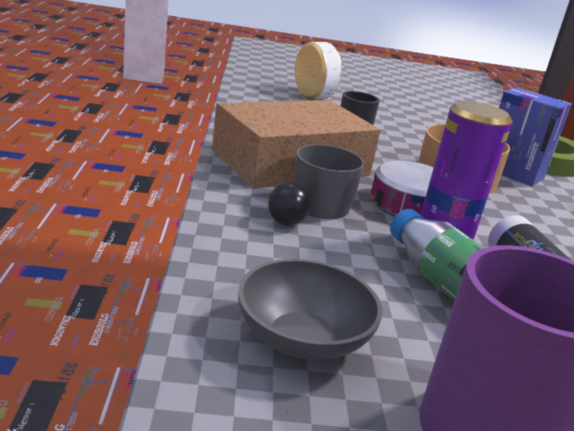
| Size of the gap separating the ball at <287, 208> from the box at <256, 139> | 55 mm |
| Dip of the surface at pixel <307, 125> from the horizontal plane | 0 degrees |
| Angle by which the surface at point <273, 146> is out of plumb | 0 degrees |
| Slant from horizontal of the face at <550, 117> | 90 degrees |
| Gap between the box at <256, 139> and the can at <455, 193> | 126 mm |
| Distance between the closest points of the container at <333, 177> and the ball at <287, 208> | 8 mm |
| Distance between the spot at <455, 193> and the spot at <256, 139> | 202 mm |
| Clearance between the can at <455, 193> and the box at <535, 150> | 214 mm |
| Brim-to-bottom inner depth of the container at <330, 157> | 51 mm |
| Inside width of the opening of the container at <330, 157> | 63 mm |
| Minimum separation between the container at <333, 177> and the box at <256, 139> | 19 mm |
